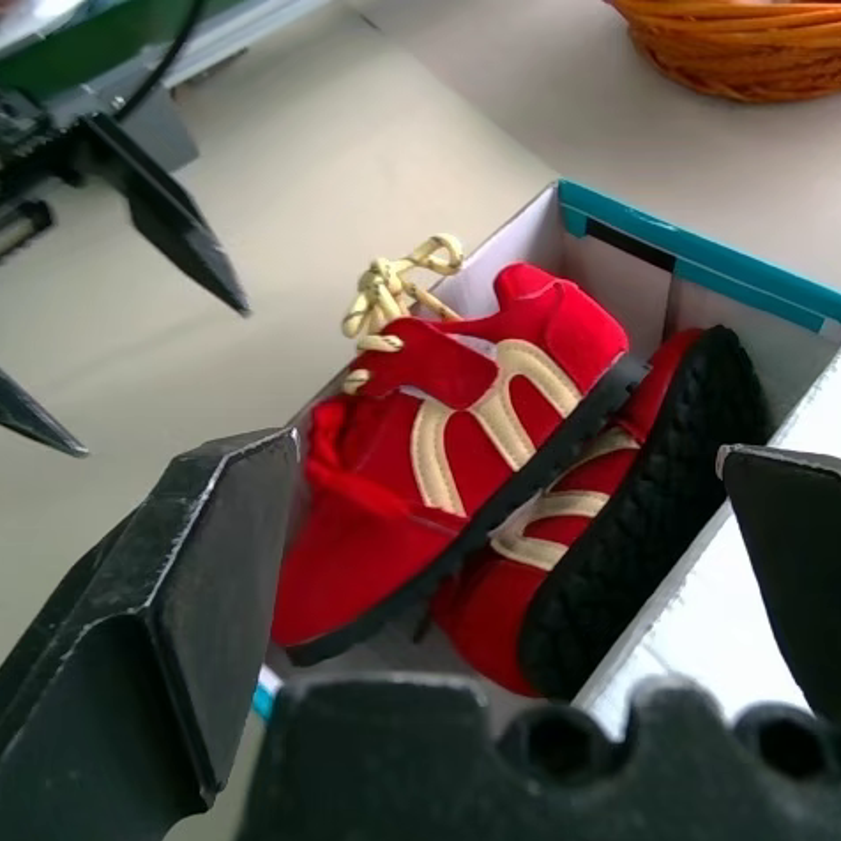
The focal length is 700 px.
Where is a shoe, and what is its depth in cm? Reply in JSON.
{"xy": [569, 569], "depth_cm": 22.4}
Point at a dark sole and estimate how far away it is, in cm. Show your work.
Pixel: (668, 495)
Endpoints: (542, 691), (748, 361)
Size in pixels = √((748 - 542)² + (691 - 361)²) = 389 px
Real size ≈ 13.7 cm
Distance from the camera = focal length · real size / size in pixels = 700 · 13.7 / 389 = 24.7 cm
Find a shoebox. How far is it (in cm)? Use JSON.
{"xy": [656, 274], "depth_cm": 27.3}
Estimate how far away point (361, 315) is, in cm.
24.7
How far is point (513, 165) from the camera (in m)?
0.411
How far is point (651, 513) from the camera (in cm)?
23.3
